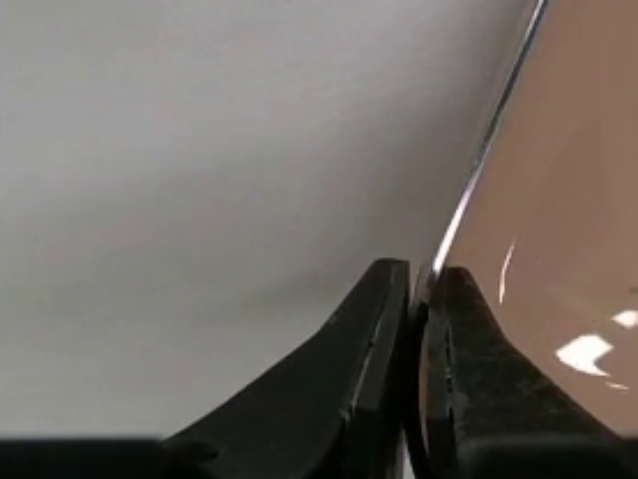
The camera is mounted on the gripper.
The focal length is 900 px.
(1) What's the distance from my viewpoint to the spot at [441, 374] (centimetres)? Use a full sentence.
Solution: The spot at [441, 374] sits 9.6cm from the camera.
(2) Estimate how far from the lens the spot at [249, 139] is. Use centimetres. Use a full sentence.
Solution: The spot at [249, 139] has a depth from the camera of 17.9cm.
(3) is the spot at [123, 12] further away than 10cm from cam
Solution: Yes
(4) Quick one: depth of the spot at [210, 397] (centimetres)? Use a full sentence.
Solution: In camera coordinates, the spot at [210, 397] has a depth of 19.1cm.
